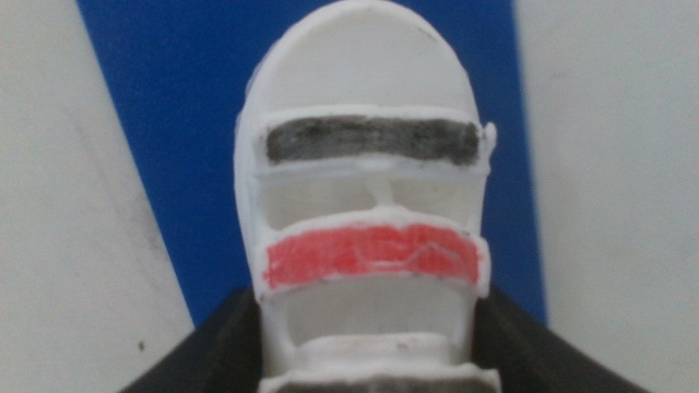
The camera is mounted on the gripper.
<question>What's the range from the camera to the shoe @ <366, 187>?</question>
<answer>89 millimetres.</answer>
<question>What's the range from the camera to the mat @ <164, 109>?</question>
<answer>125 millimetres.</answer>
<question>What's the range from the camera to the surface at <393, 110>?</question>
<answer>90 millimetres.</answer>
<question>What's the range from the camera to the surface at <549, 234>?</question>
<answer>143 millimetres.</answer>
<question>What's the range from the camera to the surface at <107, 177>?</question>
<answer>129 millimetres.</answer>
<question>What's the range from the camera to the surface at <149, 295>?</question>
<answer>139 millimetres.</answer>
